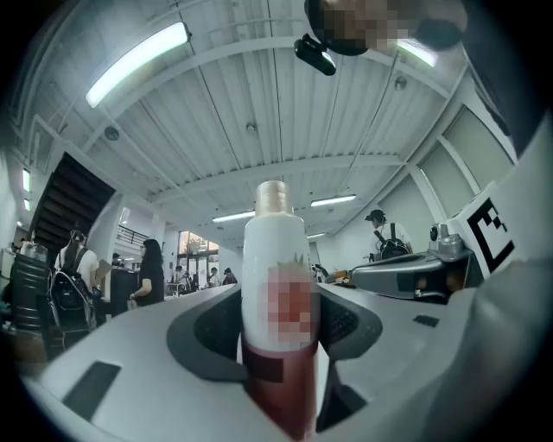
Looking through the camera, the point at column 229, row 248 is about 5.12 metres away.
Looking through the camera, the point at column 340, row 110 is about 1.38 metres away.
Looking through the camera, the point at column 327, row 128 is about 1.64 metres away.
